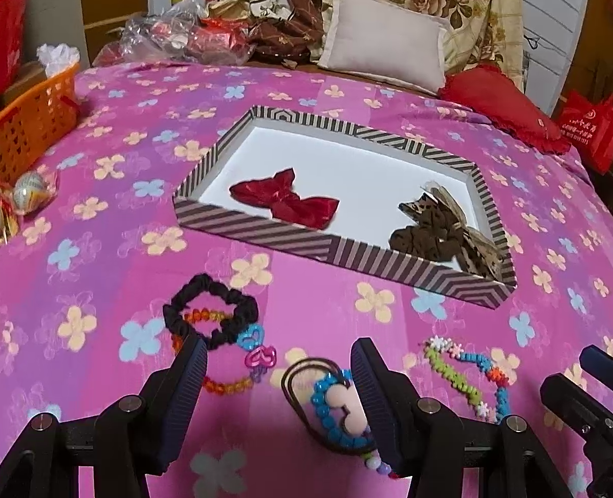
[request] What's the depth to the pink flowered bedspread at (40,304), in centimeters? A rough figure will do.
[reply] Its depth is about 20 cm.
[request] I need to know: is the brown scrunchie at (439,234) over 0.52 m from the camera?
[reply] no
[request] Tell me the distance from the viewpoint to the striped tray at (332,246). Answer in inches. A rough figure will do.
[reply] About 10 in.
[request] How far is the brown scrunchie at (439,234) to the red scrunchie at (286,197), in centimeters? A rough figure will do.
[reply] My estimate is 15 cm.
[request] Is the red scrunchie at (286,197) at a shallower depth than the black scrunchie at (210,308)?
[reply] no
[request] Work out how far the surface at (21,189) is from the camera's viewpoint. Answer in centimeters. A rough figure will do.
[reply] Estimated at 25 cm.
